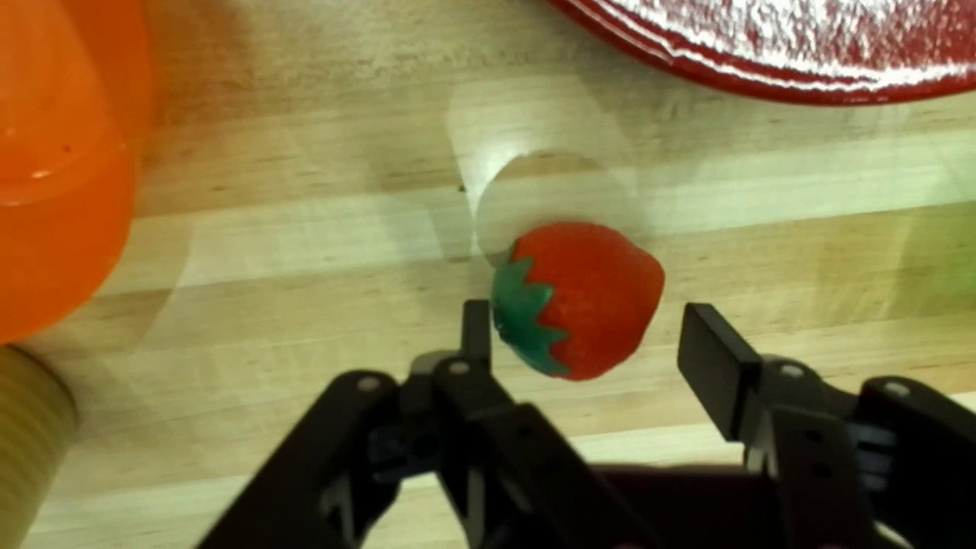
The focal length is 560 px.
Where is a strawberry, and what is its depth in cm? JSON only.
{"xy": [579, 300], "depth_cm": 14.5}
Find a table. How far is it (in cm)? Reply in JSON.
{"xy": [305, 319], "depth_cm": 18.7}
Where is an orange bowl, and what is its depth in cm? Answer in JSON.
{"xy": [69, 262], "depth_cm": 12.9}
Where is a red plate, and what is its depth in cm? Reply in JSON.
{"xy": [801, 45], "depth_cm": 12.0}
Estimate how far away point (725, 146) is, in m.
0.160
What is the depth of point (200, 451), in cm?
22.7
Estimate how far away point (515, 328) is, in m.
0.153
